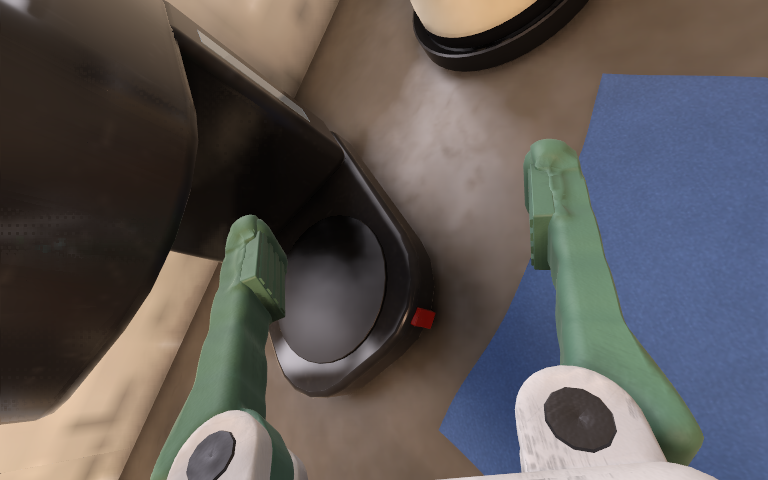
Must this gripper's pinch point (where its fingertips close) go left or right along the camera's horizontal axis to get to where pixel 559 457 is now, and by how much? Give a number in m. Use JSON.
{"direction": "right", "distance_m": 0.021}

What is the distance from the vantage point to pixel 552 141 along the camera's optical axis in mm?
109

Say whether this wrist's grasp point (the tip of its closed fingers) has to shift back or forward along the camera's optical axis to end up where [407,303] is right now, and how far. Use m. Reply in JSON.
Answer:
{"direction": "forward", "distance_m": 0.118}

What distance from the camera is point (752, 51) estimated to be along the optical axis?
204 millimetres

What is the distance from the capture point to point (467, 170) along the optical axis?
0.296 m

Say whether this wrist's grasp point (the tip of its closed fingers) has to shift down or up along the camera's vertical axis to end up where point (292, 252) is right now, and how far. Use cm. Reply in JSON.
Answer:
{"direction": "down", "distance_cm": 2.5}

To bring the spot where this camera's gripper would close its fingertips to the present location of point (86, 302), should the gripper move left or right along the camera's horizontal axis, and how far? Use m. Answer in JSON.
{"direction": "left", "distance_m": 0.104}

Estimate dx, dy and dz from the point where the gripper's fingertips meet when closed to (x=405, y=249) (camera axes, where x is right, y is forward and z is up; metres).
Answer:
(0.014, 0.133, -0.020)

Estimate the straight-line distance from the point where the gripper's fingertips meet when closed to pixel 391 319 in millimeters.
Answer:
143

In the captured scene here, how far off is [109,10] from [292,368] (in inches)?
10.73

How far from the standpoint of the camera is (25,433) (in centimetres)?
39.6

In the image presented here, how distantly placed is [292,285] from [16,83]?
0.252m

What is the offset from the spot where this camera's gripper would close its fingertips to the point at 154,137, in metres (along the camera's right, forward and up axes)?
(-0.087, -0.014, 0.025)

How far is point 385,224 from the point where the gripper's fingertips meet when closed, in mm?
151

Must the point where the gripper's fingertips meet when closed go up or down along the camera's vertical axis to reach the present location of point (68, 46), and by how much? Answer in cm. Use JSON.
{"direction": "up", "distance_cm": 5.2}

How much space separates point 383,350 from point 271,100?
21.5 centimetres

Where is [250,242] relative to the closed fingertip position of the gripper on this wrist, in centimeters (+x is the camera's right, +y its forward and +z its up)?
(-5.4, -1.0, -1.3)

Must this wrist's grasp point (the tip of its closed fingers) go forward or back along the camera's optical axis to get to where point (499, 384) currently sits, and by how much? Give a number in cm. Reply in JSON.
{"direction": "forward", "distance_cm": 9.8}

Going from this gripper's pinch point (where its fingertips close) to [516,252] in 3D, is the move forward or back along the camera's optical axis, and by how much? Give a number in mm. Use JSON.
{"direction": "forward", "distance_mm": 117}

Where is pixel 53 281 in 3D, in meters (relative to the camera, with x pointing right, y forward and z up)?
(-0.103, 0.103, -0.013)
